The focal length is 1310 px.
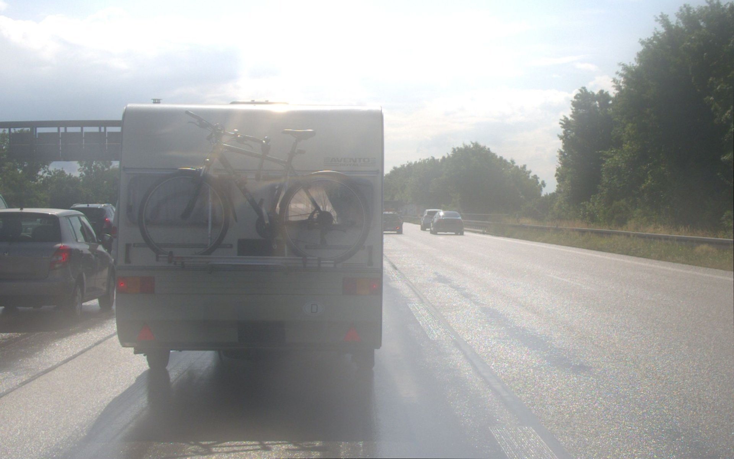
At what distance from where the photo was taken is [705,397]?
10.7 meters

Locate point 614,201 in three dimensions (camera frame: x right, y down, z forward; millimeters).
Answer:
(12505, -1147, 65398)

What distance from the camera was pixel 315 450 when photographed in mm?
8279

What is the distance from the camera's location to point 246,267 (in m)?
9.82

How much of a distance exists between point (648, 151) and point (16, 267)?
4785 centimetres

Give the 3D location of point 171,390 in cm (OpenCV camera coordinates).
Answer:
(-154, 131, 1043)

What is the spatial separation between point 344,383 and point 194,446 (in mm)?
2393

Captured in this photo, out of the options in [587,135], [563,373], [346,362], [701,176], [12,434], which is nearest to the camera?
[12,434]

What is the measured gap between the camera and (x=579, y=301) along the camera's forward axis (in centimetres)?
2144

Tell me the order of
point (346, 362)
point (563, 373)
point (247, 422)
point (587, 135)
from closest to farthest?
point (247, 422) < point (346, 362) < point (563, 373) < point (587, 135)

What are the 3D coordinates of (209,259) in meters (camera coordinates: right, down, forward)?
(-1.19, 0.26, 10.03)

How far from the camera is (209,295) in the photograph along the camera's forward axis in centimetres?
1025

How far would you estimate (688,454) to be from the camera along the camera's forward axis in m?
8.15

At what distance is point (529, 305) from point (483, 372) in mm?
8578

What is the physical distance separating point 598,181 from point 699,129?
79.1 ft

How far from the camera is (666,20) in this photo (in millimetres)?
54565

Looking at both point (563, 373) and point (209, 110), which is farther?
point (563, 373)

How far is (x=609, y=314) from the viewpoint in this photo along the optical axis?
62.4ft

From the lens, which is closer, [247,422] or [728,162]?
[247,422]

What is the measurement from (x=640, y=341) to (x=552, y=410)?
18.4ft

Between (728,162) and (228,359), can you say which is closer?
(228,359)

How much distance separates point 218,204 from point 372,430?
2.14 meters

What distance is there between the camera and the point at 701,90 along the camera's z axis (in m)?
52.4
